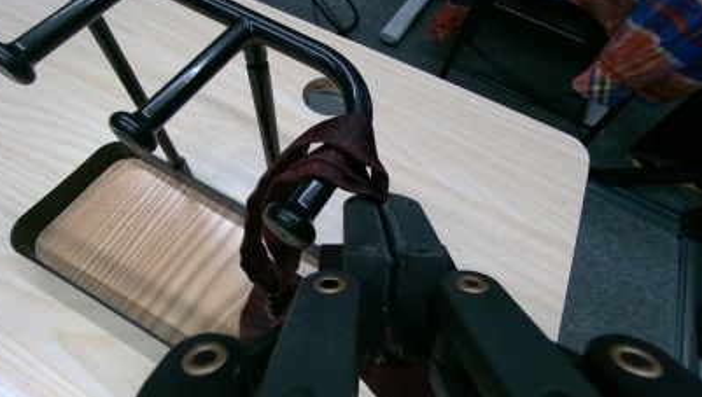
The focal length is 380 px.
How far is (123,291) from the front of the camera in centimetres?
24.5

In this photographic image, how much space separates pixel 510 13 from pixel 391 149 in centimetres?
76.6

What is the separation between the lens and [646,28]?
2.288ft

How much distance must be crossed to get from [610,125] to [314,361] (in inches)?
60.91

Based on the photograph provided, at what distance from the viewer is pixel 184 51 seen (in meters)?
0.366

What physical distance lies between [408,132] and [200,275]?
21.6cm

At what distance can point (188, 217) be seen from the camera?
0.276 m

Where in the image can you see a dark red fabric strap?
(324, 153)

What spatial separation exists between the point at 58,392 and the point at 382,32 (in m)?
1.316

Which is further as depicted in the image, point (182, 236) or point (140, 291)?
point (182, 236)

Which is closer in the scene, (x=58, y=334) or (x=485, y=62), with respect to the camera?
(x=58, y=334)

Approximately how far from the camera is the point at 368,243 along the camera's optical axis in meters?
0.082

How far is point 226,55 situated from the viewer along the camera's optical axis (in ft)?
0.360

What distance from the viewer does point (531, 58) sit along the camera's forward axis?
139.5 cm

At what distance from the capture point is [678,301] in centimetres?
101.5

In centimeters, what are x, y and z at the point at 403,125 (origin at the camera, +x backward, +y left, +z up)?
(-35.7, -4.9, 6.9)

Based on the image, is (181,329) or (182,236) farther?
(182,236)

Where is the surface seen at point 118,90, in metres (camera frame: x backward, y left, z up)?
(-0.335, 0.208, 0.097)
